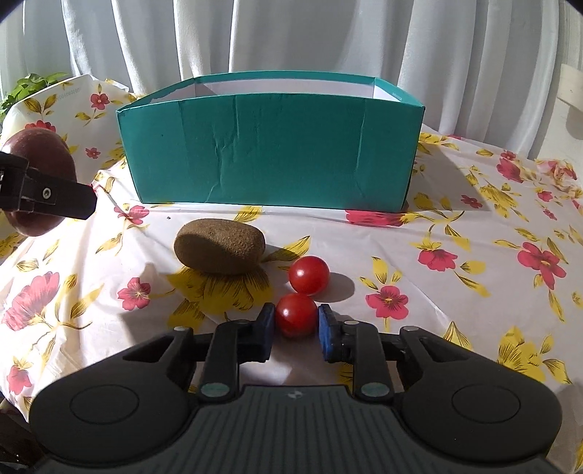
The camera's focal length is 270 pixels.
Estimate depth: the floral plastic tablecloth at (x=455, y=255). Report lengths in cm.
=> 21.3
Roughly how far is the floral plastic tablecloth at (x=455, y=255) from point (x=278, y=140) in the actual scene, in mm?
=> 184
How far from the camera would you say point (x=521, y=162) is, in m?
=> 0.408
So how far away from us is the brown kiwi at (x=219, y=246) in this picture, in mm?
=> 174
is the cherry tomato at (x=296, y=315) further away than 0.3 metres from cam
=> no
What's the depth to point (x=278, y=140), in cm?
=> 21.4
